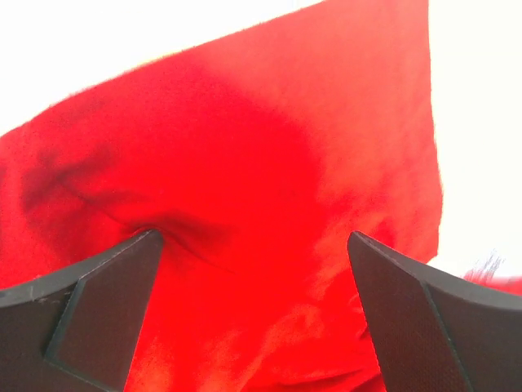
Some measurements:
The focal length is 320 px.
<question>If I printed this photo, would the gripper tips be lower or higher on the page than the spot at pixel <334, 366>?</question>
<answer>Higher</answer>
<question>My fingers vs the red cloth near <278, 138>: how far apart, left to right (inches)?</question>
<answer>Right: 0.5 in</answer>
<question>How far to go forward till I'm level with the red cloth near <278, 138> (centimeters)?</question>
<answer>3.5 cm</answer>
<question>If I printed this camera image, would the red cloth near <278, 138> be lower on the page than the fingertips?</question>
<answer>No</answer>
